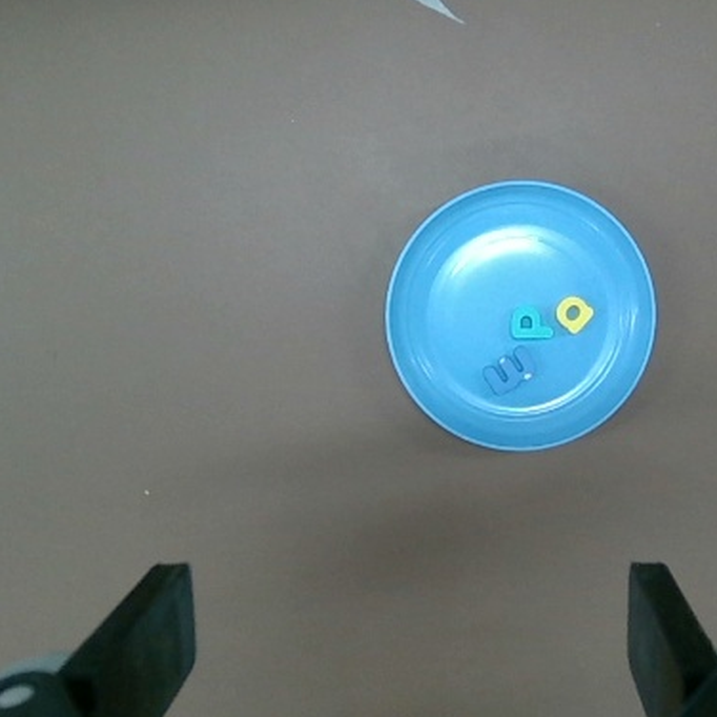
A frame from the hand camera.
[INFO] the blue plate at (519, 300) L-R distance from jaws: Right 2 inches
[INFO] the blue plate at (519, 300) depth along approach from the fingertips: 16 inches
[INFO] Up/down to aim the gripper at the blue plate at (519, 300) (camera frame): Up
